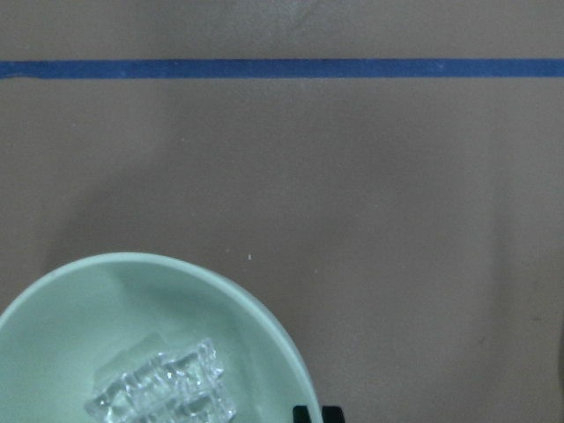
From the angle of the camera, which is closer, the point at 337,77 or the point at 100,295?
the point at 100,295

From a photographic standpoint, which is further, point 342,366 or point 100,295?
point 342,366

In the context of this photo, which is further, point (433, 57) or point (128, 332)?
point (433, 57)

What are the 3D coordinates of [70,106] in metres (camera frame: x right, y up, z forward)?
(-0.113, 0.055, 0.217)

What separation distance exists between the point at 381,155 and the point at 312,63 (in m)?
0.062

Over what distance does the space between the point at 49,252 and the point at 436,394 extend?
0.226m

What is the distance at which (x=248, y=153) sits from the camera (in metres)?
0.219

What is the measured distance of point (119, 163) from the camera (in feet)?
0.717

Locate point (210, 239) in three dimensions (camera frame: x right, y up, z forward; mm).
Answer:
(-40, -16, 221)

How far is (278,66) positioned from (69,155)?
12.2 cm

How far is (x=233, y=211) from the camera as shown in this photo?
0.221 m

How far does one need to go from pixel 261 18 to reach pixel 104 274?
152 mm

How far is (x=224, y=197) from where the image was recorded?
0.723 ft

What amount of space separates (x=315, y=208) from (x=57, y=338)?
14.0 cm

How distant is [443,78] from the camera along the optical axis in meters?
0.220

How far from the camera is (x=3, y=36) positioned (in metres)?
0.214

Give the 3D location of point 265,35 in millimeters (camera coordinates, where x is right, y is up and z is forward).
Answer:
(-9, 93, 217)

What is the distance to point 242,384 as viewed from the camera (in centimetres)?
19.7

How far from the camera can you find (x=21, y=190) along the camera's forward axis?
218 millimetres

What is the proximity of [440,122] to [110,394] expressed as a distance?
0.716 feet

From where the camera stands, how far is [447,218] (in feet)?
0.732
